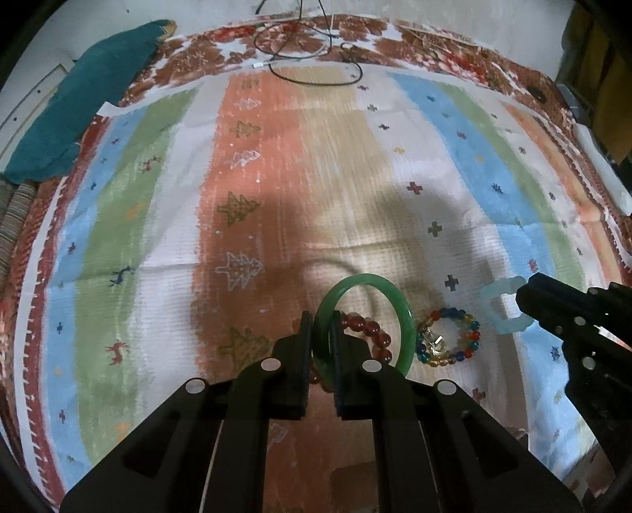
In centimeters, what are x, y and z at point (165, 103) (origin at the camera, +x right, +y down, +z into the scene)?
(-29.8, -30.2, 32.3)

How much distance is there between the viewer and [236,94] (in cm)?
31.5

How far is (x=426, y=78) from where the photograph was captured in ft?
1.31

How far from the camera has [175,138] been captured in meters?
0.27

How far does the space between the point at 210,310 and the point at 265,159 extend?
17.4 cm

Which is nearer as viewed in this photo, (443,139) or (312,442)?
(312,442)

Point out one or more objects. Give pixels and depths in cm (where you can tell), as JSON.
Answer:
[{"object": "pale blue bracelet", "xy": [500, 290]}, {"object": "dark red bead bracelet", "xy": [373, 330]}, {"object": "green jade bangle", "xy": [379, 281]}, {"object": "teal cloth", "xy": [83, 98]}, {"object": "multicoloured bead bracelet", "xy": [450, 339]}, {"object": "striped cloth", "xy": [165, 221], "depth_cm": 21.6}]

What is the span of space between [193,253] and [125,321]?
3.93 inches

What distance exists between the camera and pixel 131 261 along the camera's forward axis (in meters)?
0.20

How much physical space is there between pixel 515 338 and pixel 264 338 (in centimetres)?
24.5

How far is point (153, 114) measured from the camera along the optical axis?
311 mm

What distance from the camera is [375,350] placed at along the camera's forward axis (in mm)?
181

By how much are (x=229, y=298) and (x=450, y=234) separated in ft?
0.72

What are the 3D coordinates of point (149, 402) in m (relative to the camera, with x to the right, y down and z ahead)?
(-0.147, 0.122, 0.144)

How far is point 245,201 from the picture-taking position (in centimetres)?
22.9

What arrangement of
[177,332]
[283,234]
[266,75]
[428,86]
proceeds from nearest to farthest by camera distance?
[177,332] < [283,234] < [266,75] < [428,86]

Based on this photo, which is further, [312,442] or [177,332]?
[177,332]

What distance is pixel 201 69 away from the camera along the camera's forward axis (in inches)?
14.92
